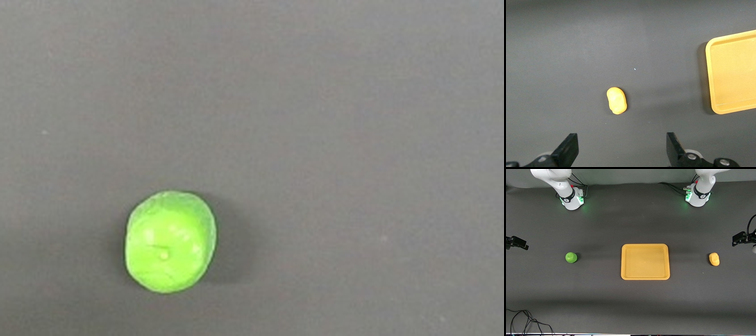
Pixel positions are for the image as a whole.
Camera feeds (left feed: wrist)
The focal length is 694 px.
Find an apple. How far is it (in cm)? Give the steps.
Pixel: (168, 243)
Endpoints: (170, 192), (170, 292)
Apparent span = 292 - 192 = 100 px
Actual span: about 7.8 cm
Depth = focal length * actual span / apparent span = 694 * 7.8 / 100 = 54.1 cm
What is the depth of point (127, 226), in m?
0.578
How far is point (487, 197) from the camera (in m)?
0.561
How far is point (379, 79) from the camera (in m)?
0.550
